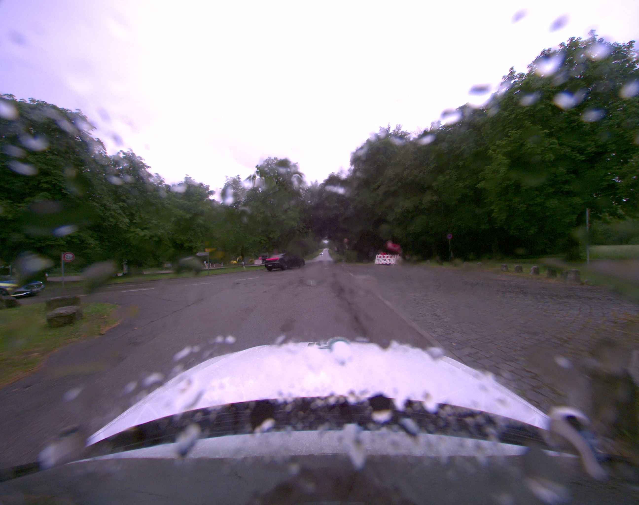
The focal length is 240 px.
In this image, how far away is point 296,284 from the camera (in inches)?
454

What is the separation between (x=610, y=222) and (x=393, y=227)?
2078 centimetres

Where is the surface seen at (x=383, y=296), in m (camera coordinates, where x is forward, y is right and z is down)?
(7.61, 1.90, 1.41)

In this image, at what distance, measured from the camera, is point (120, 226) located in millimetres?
28730

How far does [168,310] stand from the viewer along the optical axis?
7.55m

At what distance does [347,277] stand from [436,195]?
67.6 ft

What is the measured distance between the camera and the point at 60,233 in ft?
63.7

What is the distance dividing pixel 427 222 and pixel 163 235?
31431 mm

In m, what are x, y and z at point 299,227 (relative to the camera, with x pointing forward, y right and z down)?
(36.37, -3.67, -3.47)

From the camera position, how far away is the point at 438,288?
30.8 feet

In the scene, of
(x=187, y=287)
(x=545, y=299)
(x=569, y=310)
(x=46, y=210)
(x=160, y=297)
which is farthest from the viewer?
(x=46, y=210)

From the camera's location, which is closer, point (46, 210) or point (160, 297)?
point (160, 297)

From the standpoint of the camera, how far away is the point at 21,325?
20.7 ft

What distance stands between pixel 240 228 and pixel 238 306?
2962 centimetres

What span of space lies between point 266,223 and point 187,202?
1260 cm

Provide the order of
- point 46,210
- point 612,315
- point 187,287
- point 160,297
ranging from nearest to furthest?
point 612,315, point 160,297, point 187,287, point 46,210

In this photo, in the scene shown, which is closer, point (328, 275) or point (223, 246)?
point (328, 275)

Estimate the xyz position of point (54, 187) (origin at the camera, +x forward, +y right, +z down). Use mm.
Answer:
(19913, -22433, -5257)

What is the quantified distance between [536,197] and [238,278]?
76.9 ft

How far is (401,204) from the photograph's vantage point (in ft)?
96.9

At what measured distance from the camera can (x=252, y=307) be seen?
6956 millimetres

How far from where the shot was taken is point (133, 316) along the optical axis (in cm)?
678

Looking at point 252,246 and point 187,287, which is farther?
point 252,246
